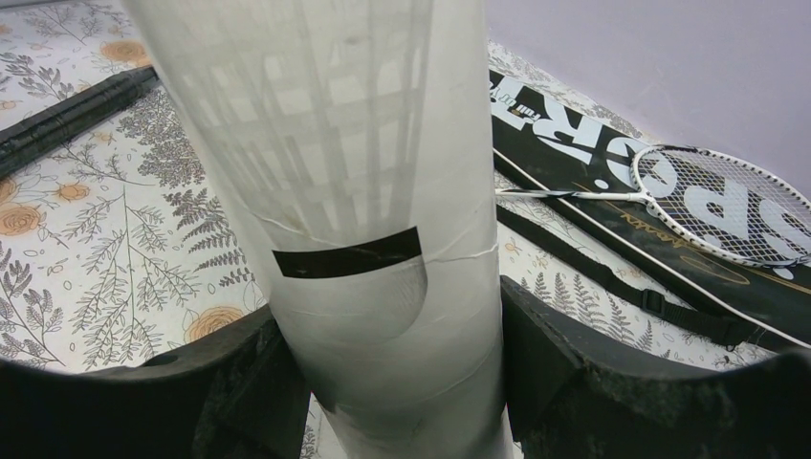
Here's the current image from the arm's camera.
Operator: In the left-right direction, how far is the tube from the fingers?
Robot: 11 mm to the left.
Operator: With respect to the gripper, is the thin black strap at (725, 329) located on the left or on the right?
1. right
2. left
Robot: 1.
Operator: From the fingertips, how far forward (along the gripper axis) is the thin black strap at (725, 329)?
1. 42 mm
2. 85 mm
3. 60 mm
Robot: 2.
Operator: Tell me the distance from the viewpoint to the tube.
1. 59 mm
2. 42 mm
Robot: 1.
